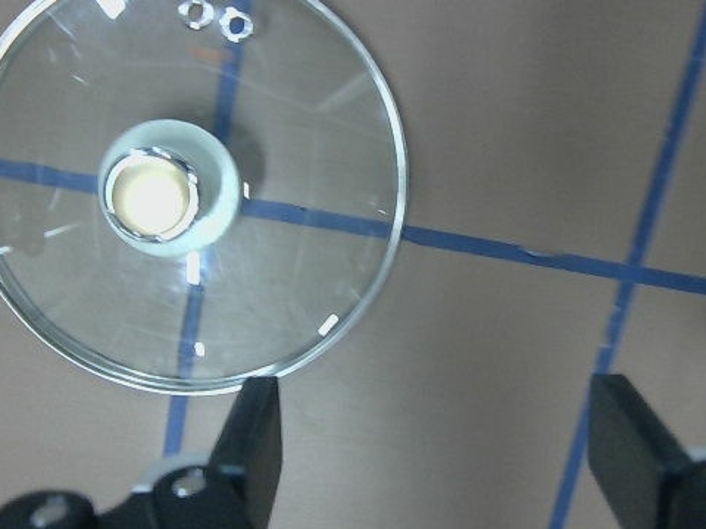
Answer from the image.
* **the surface at (22, 271) z-depth (centimetres):** 38.9
* **far object the surface at (244, 525) vs the surface at (594, 360):** surface at (594, 360)
* **the surface at (25, 87) observed depth (centimetres):** 36.5
* **the surface at (200, 113) range from camera (centimetres):** 36.5
* **spatial distance the surface at (386, 241) to the surface at (594, 360) (centimetres):** 13.8
* **the surface at (386, 241) camera distance (centimetres):** 37.7
